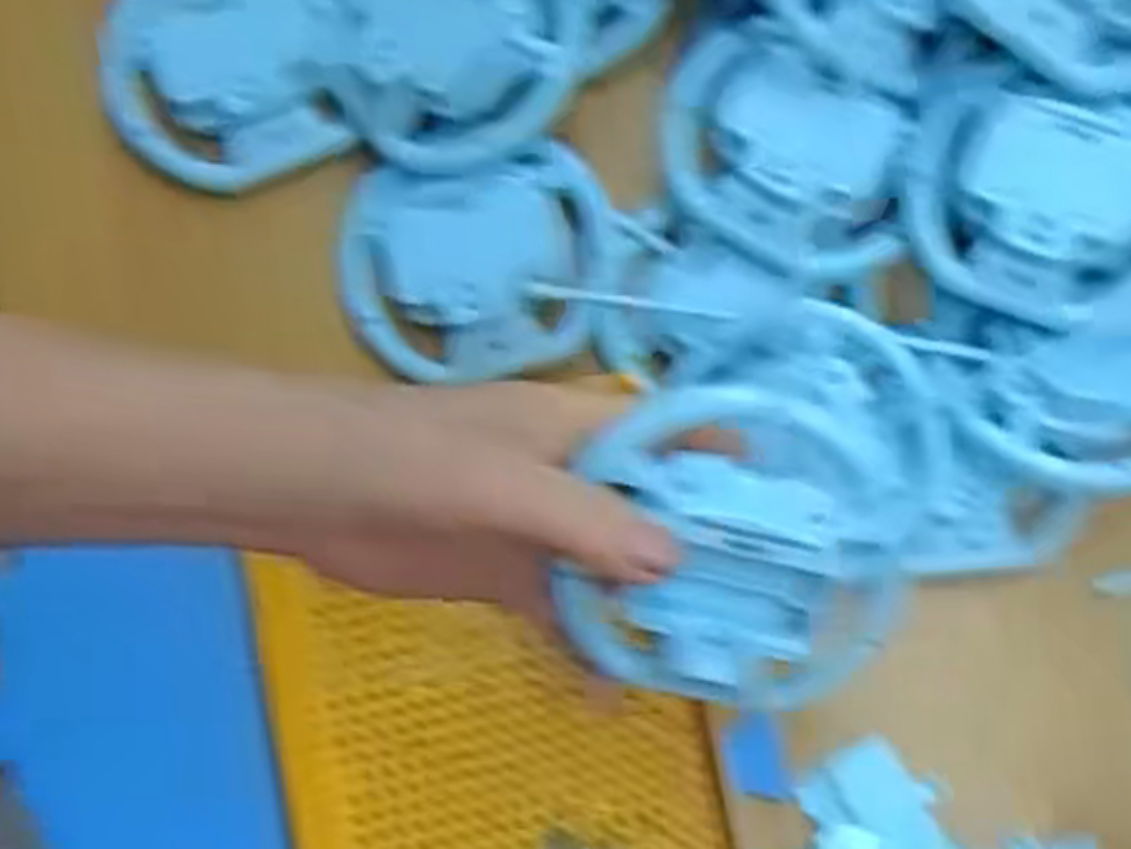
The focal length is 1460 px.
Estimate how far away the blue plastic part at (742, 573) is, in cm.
43.4
